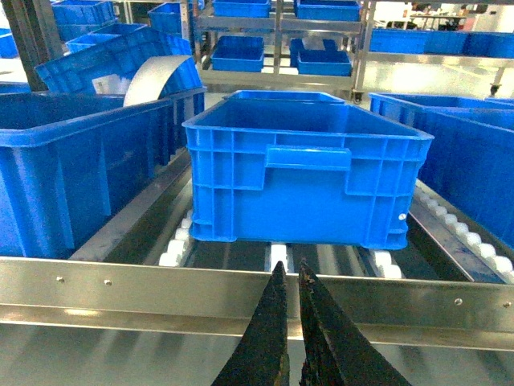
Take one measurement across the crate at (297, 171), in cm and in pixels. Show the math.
Real size ≈ 28.7 cm
Opposite edges: (192, 167), (415, 177)
Size in pixels = √((415 - 192)² + (177 - 167)²) = 223 px
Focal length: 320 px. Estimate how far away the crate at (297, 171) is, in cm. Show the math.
Distance from the camera = focal length · real size / size in pixels = 320 · 28.7 / 223 = 41.2 cm
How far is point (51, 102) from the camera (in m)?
0.757
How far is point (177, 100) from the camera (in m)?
0.842
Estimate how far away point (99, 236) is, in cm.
42.3
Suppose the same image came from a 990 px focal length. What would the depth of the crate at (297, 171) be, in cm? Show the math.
Distance from the camera = focal length · real size / size in pixels = 990 · 28.7 / 223 = 127.4 cm
